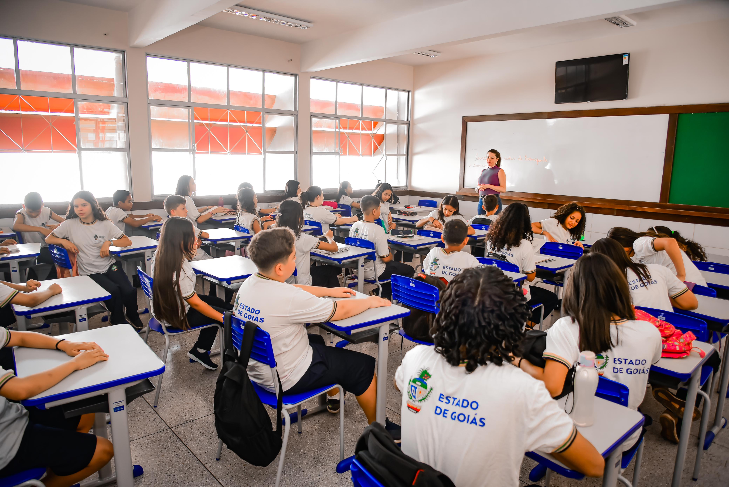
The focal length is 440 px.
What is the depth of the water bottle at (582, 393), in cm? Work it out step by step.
Opposite edges: (590, 350), (581, 426)
Real size ~ 23.6 cm
Apparent size = sqrt((590 - 581)**2 + (426 - 350)**2) = 77 px
Distance = focal length * real size / apparent size = 440 * 23.6 / 77 = 134.9 cm
